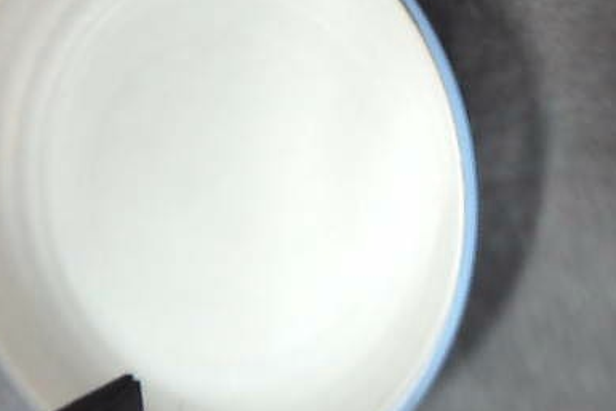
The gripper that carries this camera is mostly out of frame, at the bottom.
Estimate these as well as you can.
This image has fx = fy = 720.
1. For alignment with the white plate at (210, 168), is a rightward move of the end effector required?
Nope.
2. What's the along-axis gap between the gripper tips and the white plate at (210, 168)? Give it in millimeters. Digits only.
142
